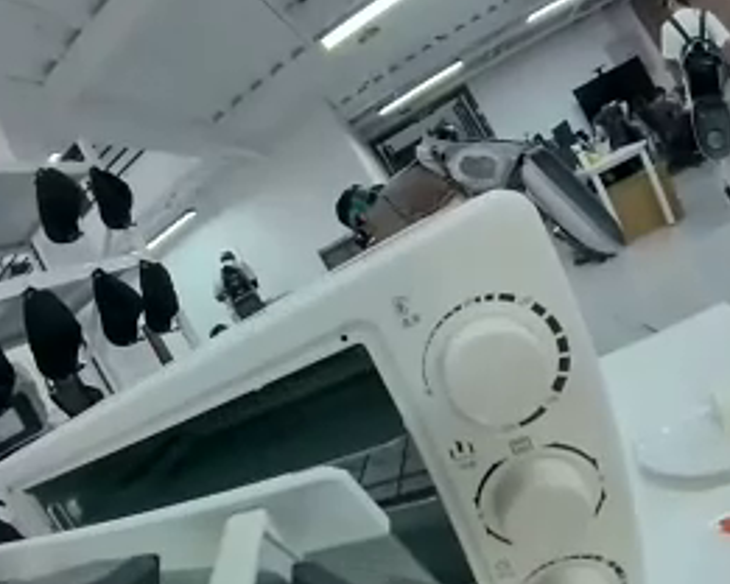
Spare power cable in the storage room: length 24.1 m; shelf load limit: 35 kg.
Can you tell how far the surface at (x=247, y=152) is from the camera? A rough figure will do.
Around 444 cm.
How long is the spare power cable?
24.1 m
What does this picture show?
A tilted close view of a white countertop oven with round knobs, in a bright room with people and dark bags in the background.
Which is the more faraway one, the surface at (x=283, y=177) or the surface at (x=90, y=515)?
My answer is the surface at (x=283, y=177).
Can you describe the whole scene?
A white oven with a dark glass window and round white knobs fills the foreground, seen at a tilt. Behind it is a white-walled room with strip lights on the ceiling, several black bag-like items on the left, and people and desks further back. Someone wearing a black backpack is at the upper right.
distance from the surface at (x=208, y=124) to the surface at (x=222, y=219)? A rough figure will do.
Around 143 cm, point to point.
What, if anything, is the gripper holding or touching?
No gripper can be clearly made out, so it isn't plain whether it's holding or touching anything.
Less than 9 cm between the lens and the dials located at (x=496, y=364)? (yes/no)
no
